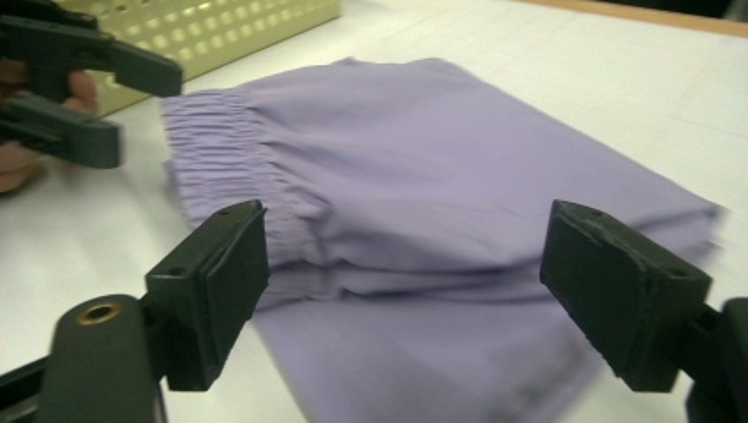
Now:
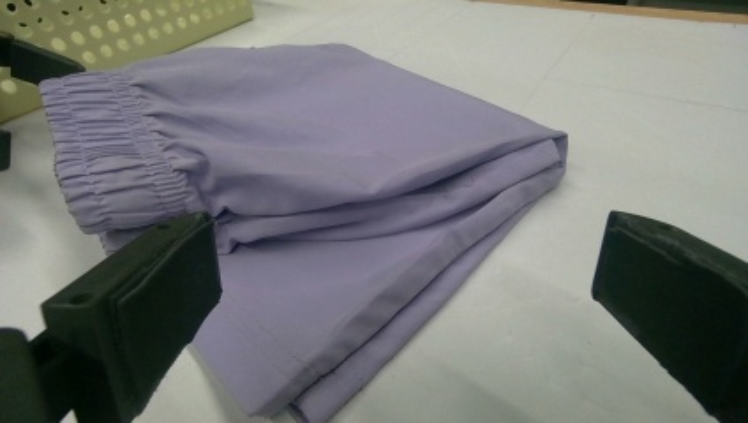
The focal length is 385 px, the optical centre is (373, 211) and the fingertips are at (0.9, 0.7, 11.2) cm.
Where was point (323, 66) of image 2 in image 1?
[431, 90]
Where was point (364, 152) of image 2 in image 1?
[484, 203]
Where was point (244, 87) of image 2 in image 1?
[353, 112]
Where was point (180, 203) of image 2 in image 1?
[298, 249]
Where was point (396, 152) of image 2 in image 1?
[519, 206]
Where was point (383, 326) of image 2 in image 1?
[510, 419]
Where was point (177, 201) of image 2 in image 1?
[294, 247]
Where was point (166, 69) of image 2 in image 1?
[279, 90]
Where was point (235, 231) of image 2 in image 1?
[346, 280]
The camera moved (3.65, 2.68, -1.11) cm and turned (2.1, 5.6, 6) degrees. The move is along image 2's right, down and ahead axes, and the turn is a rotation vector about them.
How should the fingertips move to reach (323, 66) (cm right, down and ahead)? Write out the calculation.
In image 1: (431, 90)
Lens distortion: small
Without the rotation = (431, 90) rotated by (-2.1, -5.6, -6) degrees = (381, 103)
Disparity in x = 381 - 323 = 58 px
Pixels from centre = 381 - 373 = 8 px
Depth = (focal length × move right - pixels from centre × move ahead) / disparity = (385 × 3.65 - 8 × (-1.11)) / 58 = (1405.25 - (-8.88)) / 58 = 1414.13 / 58 = 24.4 cm
Right of the camera = (x - centre x) × depth / focal length = (323 - 373) × 24.4 / 385 = -3.2 cm
Down from the camera = (y - centre y) × depth / focal length = (66 - 211) × 24.4 / 385 = -9.2 cm
Offset = (right, down, depth) - fingertips = (-3.2, -9.2, 24.4) - (0.9, 0.7, 11.2) = (-4.1, -9.9, 13.2) cm
Would the fingertips close on that exact spot? no
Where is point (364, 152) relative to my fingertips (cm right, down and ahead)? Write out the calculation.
In image 1: (484, 203)
Lens distortion: small
Without the rotation = (484, 203) rotated by (-2.1, -5.6, -6) degrees = (444, 208)
Disparity in x = 444 - 364 = 80 px
Pixels from centre = 444 - 373 = 71 px
Depth = (focal length × move right - pixels from centre × move ahead) / disparity = (385 × 3.65 - 71 × (-1.11)) / 80 = (1405.25 - (-78.81)) / 80 = 1484.06 / 80 = 18.6 cm
Right of the camera = (x - centre x) × depth / focal length = (364 - 373) × 18.6 / 385 = -0.4 cm
Down from the camera = (y - centre y) × depth / focal length = (152 - 211) × 18.6 / 385 = -2.9 cm
Offset = (right, down, depth) - fingertips = (-0.4, -2.9, 18.6) - (0.9, 0.7, 11.2) = (-1.3, -3.6, 7.4) cm
Would the fingertips close on that exact spot? no
